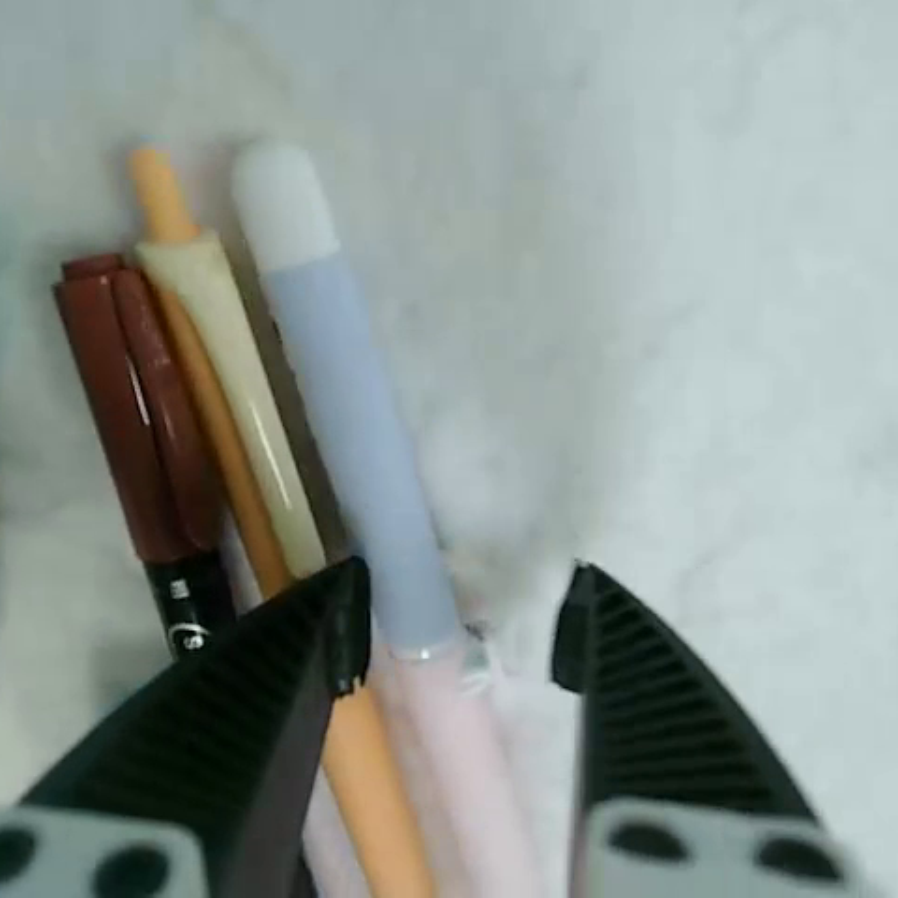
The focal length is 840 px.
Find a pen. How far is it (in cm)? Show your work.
Position in the image: (309, 285)
Edge pixels: (354, 533), (427, 508)
Size in the image = sqrt((427 - 354)^2 + (533 - 508)^2) = 77 px
Real size: about 1.2 cm
Distance from the camera = focal length * real size / size in the image = 840 * 1.2 / 77 = 13.1 cm
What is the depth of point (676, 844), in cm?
7.5
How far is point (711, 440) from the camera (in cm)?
13.6
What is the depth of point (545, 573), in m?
0.142
